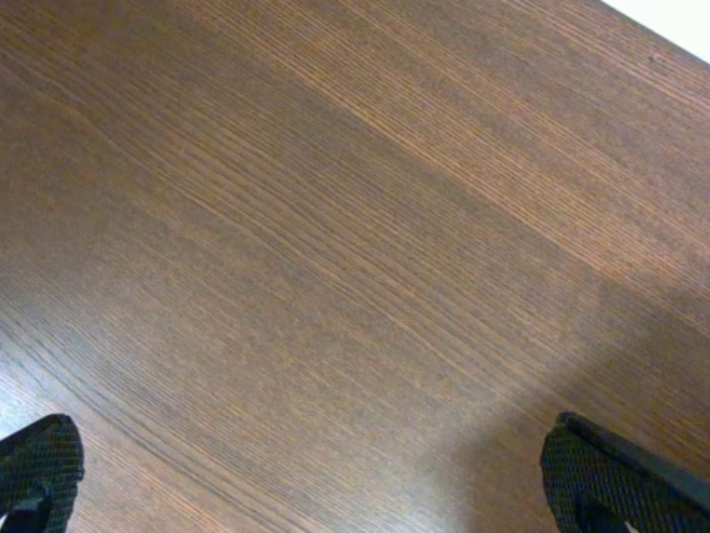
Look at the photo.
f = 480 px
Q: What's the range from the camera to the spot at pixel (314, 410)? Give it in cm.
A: 31.9 centimeters
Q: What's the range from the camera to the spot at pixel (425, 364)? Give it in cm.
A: 32.0 centimeters
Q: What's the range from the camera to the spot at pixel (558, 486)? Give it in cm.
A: 9.3 centimeters
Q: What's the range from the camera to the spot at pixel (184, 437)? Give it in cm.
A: 31.7 centimeters
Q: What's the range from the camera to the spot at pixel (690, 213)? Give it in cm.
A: 32.4 centimeters
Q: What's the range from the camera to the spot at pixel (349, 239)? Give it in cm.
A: 32.0 centimeters
